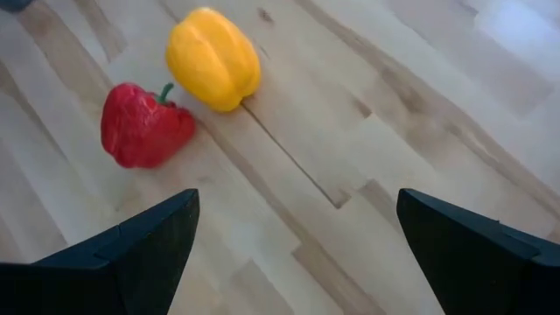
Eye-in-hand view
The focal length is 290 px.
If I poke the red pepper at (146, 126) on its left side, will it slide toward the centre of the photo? yes
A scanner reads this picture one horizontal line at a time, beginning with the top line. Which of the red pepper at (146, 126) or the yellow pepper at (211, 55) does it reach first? the yellow pepper
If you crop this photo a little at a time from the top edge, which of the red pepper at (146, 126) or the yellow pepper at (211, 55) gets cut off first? the yellow pepper
